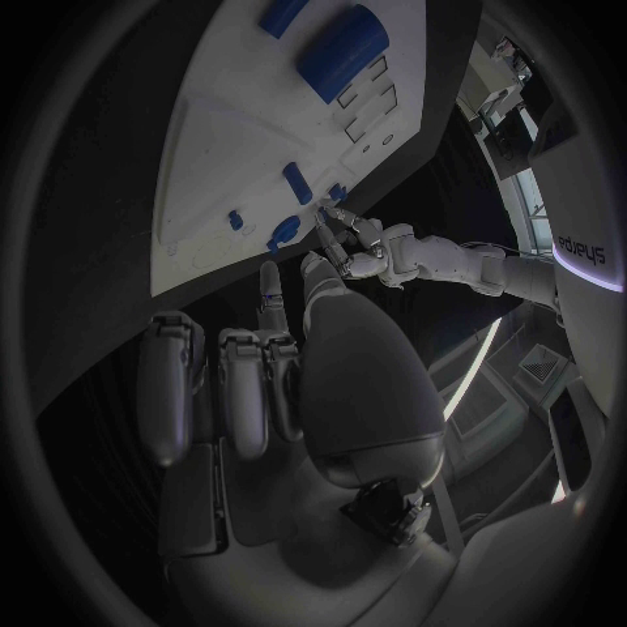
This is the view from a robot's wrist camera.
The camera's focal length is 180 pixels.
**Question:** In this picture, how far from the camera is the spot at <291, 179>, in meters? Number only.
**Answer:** 0.160

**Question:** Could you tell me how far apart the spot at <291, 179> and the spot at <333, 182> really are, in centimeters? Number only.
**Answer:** 14.6

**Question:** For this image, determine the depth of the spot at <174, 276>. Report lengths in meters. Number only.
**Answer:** 0.193

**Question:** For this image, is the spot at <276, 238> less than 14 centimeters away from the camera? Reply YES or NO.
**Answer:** NO

